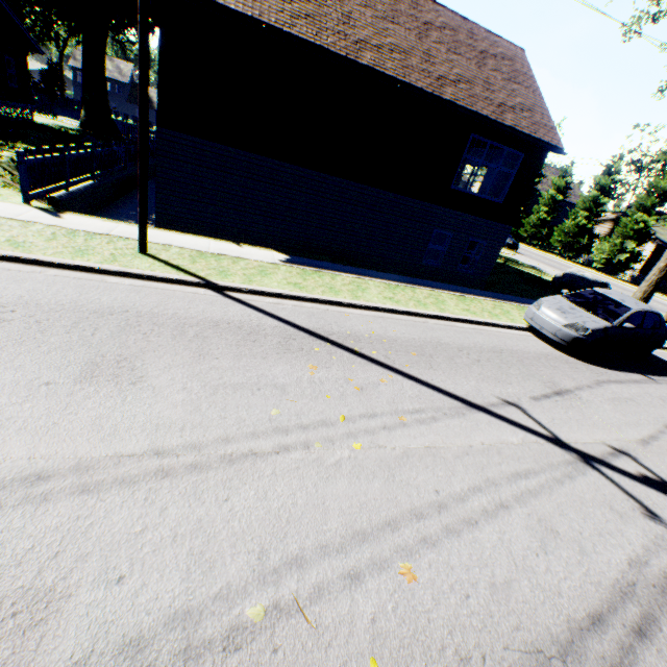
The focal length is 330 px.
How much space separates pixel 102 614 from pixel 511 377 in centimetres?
708

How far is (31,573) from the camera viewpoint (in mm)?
2217

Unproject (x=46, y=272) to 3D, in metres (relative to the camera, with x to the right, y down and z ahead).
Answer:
(-4.99, -1.06, 5.79)

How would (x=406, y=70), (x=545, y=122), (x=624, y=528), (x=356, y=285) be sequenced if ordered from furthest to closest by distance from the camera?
(x=545, y=122), (x=406, y=70), (x=356, y=285), (x=624, y=528)

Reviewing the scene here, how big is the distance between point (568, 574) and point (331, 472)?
2464 mm

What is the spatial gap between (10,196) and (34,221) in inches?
109

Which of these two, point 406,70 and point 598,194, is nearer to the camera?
point 406,70

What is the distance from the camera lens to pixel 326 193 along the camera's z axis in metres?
12.9

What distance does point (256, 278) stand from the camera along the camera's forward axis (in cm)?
784

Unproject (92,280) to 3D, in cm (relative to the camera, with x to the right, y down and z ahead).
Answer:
(-431, -94, 595)

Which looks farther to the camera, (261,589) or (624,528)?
(624,528)

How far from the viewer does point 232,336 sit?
5.52 metres

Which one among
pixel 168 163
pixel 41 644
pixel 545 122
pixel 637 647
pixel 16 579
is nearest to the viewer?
pixel 41 644

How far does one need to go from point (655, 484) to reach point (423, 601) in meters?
4.60

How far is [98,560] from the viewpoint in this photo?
2.37 m

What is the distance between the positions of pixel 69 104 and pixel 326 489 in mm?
69797

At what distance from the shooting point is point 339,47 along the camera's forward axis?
10.8 metres

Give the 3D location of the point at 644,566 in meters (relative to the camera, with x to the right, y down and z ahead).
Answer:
(3.31, 2.48, 3.54)

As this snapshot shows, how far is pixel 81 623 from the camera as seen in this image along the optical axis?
207 cm

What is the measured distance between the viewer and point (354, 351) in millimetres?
6129

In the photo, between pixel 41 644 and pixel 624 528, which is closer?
pixel 41 644

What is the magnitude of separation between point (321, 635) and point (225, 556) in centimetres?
89

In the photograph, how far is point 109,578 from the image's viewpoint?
2.30m
